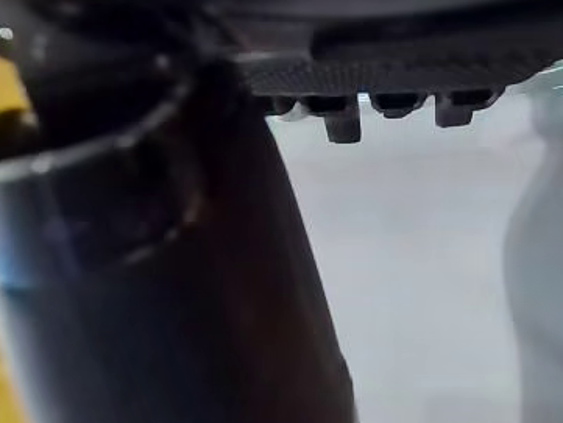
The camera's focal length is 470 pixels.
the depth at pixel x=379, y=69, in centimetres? 6.5 cm.
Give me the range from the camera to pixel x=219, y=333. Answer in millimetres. 48 mm.
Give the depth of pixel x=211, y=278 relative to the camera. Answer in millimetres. 47 mm.
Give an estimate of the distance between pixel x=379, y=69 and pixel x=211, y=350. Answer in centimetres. 4.3 cm.
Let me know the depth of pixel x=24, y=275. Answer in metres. 0.052 m.
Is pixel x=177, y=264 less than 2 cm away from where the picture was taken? No.
